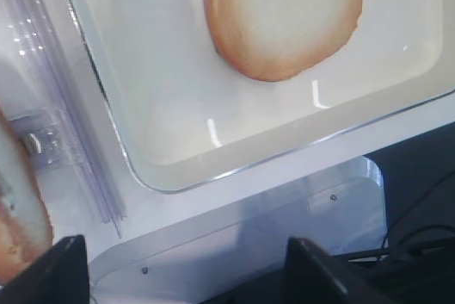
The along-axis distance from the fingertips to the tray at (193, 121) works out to 17cm.
